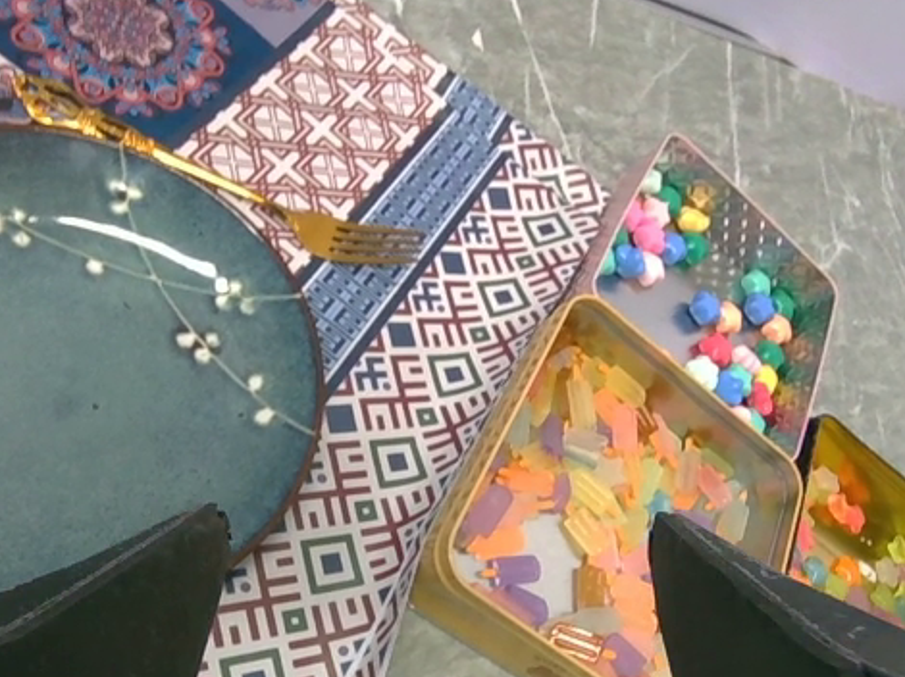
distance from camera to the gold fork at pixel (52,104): 348 mm
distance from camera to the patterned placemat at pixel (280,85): 415 mm
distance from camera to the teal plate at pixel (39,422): 300 mm
